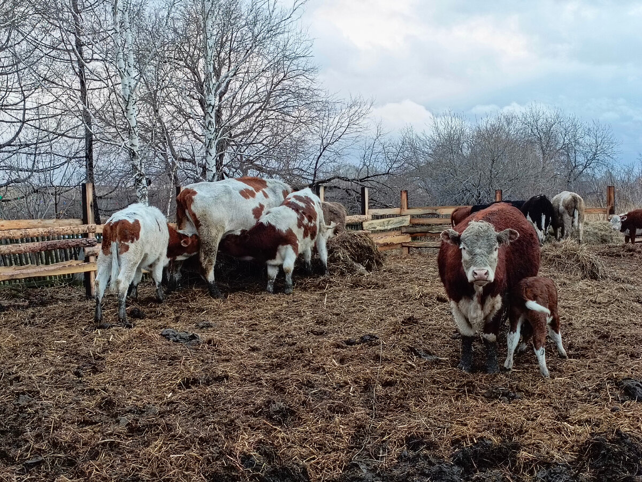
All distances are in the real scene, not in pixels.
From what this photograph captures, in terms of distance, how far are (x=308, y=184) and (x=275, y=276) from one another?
24.3 feet

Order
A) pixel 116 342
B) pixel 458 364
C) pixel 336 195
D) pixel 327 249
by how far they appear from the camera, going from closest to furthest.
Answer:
pixel 458 364, pixel 116 342, pixel 327 249, pixel 336 195

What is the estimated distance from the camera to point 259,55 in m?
14.0

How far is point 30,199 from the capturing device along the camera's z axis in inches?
466

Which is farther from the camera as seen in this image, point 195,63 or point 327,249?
point 195,63

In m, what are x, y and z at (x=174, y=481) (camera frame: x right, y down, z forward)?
(-0.91, 1.50, 2.99)

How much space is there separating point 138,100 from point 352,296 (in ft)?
22.9

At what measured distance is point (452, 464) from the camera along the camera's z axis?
10.2 feet

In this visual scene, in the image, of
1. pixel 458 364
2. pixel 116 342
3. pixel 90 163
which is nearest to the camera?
pixel 458 364

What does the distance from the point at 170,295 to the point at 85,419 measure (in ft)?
14.6

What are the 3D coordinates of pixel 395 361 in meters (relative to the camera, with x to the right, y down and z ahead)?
(0.75, 1.21, 4.83)

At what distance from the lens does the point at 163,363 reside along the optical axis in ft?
16.2

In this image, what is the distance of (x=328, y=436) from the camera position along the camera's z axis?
3426 millimetres

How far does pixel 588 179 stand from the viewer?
37.7m

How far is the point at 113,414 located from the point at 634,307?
698 centimetres

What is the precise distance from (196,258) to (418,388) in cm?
526

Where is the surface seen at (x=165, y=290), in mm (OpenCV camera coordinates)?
(-2755, 877, 8508)

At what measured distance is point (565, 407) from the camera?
3.79 meters

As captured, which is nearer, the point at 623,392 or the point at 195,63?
the point at 623,392

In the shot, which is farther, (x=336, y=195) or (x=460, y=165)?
(x=460, y=165)

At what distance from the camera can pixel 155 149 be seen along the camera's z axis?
421 inches

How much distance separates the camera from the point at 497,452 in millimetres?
3197

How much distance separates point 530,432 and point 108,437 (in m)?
3.03
